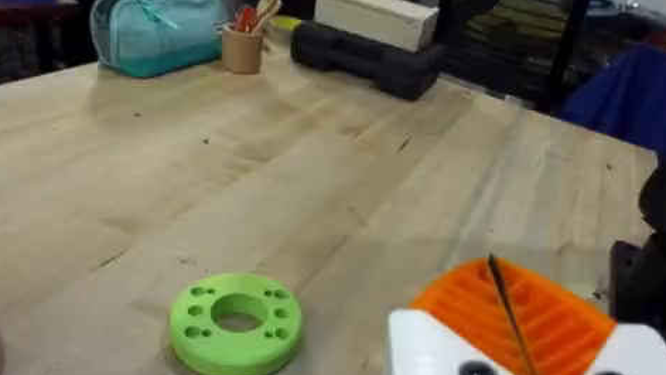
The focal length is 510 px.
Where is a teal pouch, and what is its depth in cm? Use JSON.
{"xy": [159, 26], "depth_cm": 67.3}
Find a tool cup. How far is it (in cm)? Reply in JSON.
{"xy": [242, 45], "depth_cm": 74.3}
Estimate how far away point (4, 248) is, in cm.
38.1
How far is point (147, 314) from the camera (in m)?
0.358
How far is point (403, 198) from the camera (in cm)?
56.2
